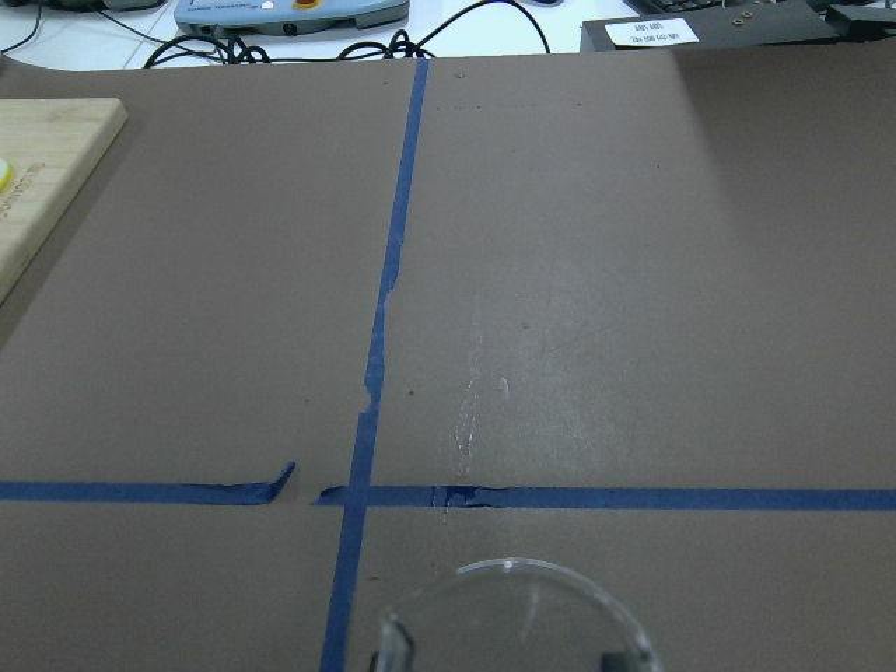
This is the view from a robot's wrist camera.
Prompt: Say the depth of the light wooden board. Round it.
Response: About 47 cm.

